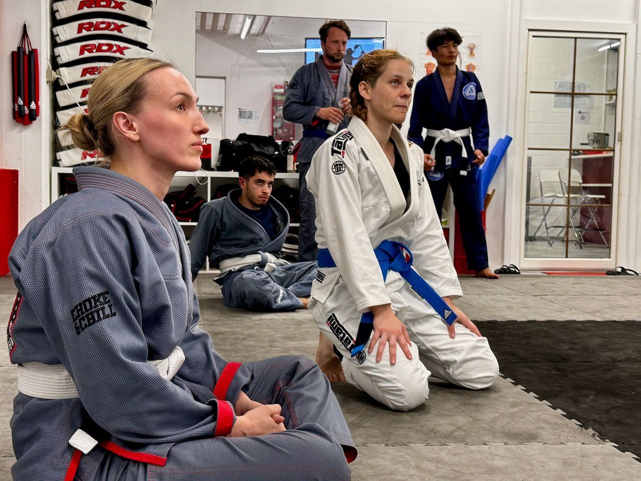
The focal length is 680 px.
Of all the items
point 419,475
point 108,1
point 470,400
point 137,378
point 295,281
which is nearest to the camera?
point 137,378

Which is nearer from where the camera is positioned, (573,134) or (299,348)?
(299,348)

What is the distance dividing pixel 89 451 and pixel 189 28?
539cm

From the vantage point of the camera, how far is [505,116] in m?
6.30

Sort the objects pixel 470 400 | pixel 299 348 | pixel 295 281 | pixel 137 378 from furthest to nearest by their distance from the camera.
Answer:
pixel 295 281 → pixel 299 348 → pixel 470 400 → pixel 137 378

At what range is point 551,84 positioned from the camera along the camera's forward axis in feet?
20.9

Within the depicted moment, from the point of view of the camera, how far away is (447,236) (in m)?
6.09

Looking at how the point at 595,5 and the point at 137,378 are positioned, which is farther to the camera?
the point at 595,5

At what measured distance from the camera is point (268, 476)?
3.79 feet

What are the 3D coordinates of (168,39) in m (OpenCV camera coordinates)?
(-1.34, -1.77, 5.95)

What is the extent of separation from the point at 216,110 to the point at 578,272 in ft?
12.2

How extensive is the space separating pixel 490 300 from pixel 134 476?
3597mm

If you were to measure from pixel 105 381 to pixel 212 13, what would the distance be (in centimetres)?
545

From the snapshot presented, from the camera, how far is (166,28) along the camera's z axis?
5.95 metres

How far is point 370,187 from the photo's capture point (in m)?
2.31

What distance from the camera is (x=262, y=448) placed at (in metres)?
1.17

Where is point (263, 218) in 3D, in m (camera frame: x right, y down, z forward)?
(-0.36, -0.14, 4.26)

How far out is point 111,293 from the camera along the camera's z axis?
107cm

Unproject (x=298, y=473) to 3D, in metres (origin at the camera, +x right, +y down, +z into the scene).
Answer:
(-0.04, 0.40, 1.17)

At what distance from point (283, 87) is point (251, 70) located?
0.32m

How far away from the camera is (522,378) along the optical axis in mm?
2557

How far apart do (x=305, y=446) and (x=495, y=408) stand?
1180 mm
